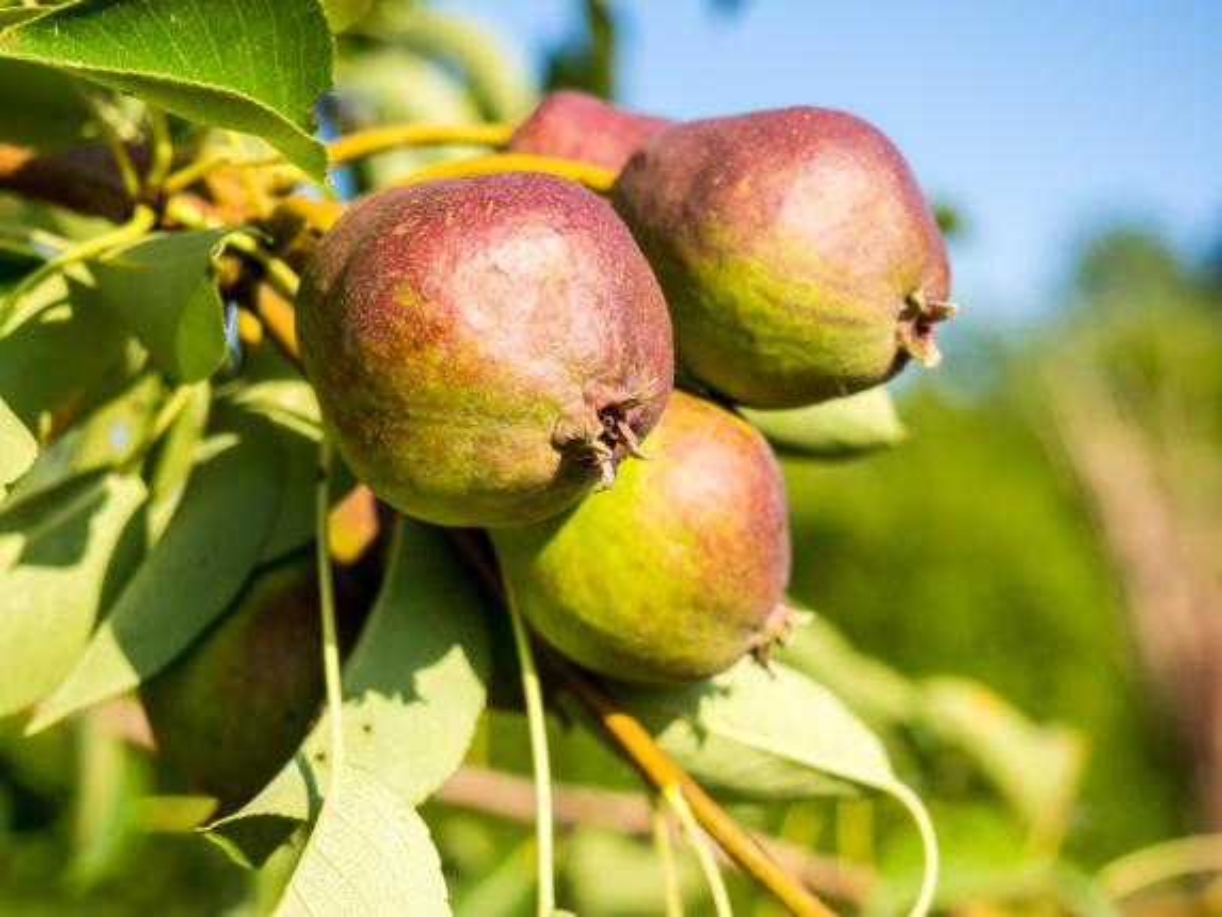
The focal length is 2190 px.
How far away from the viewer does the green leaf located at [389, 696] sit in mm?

approximately 332 mm

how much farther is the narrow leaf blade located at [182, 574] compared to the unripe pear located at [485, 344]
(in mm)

approximately 67 mm

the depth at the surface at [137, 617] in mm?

approximately 345 mm

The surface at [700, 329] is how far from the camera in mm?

approximately 321 mm

